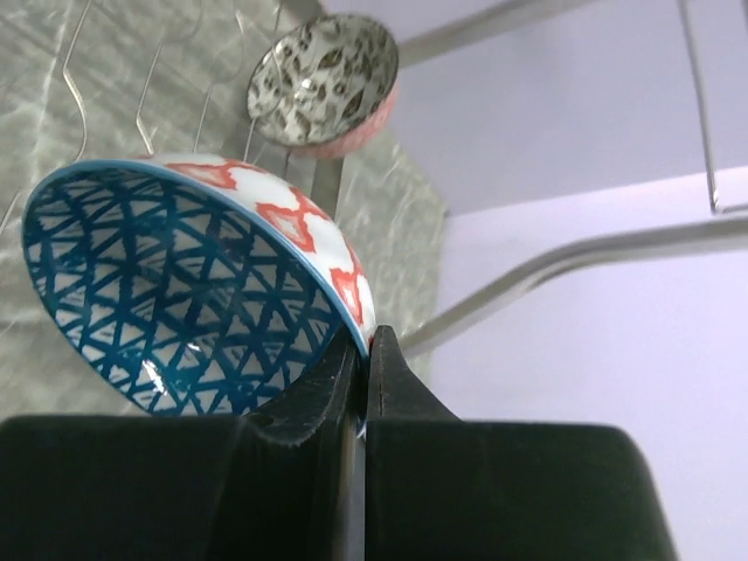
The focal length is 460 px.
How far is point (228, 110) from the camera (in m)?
0.37
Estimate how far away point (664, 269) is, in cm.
57.2
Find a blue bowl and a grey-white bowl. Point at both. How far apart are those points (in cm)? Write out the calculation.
Blue bowl: at (174, 281), depth ≈ 17.3 cm
Grey-white bowl: at (321, 82), depth ≈ 36.5 cm
Offset in the image plane ≈ 16.0 cm
Depth offset = 36.5 − 17.3 = 19.2 cm
Straight-line distance = √(offset in the image plane² + depth offset²) = √(16.0² + 19.2²) = 25.0 cm
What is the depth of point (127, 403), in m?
0.28
